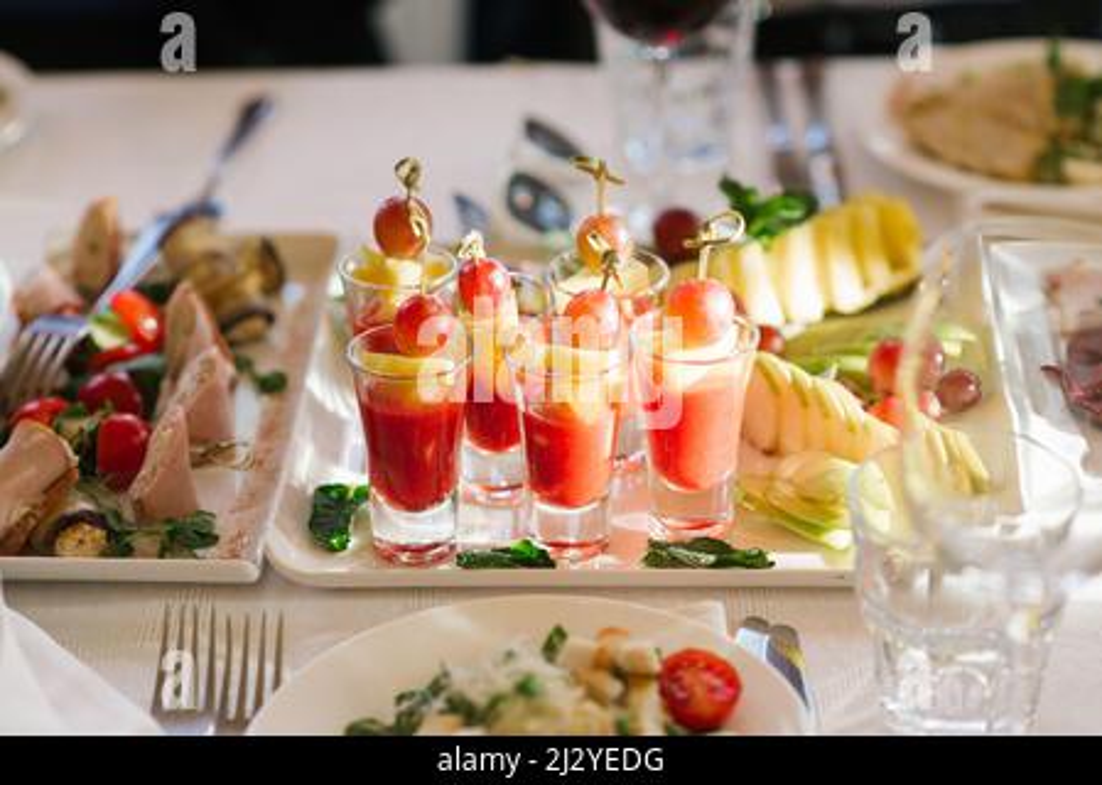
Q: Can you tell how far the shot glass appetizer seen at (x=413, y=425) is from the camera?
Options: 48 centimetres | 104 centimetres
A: 104 centimetres
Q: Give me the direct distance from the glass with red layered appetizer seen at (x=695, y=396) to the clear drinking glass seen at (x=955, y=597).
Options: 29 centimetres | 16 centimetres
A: 16 centimetres
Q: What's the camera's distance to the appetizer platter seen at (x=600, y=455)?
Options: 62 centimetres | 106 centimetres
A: 106 centimetres
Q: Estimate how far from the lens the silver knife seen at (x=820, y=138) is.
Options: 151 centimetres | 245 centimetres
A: 151 centimetres
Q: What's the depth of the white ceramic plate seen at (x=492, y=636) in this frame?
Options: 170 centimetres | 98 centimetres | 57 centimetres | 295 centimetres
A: 98 centimetres
